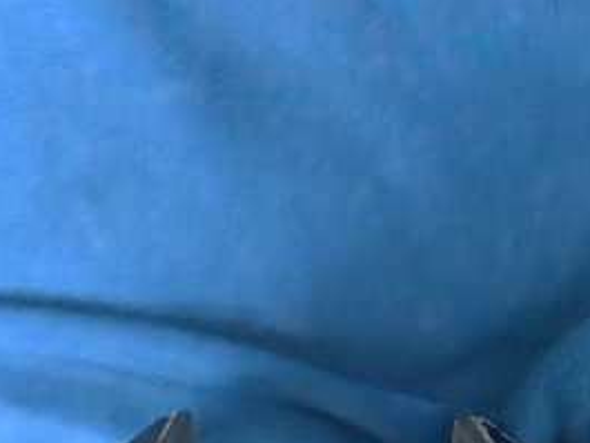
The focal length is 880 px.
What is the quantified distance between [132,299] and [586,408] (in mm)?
80

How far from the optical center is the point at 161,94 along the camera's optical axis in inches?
5.36

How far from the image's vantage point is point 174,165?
0.141 meters

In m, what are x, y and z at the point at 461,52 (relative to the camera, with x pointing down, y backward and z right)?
(-0.024, -0.127, 0.024)

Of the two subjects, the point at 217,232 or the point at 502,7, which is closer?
the point at 502,7

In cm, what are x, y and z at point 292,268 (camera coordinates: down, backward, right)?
(0.8, -14.6, 0.0)

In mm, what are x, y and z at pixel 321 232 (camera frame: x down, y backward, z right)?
(2, -143, 4)

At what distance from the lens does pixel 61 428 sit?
0.163 meters

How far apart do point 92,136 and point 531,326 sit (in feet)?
0.255

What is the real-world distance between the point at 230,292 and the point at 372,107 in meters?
0.041

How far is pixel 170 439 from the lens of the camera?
0.128 m

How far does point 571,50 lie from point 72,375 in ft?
0.334

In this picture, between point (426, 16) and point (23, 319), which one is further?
point (23, 319)

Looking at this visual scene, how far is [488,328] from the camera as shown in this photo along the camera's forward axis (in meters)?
0.147

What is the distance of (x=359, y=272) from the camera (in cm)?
14.5

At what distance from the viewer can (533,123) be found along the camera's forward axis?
130 mm

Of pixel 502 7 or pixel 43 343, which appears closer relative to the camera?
pixel 502 7

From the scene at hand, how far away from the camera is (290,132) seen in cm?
13.7

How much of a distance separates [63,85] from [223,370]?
5.5 centimetres

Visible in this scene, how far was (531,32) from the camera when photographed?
0.124 meters

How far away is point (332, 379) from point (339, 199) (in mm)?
34
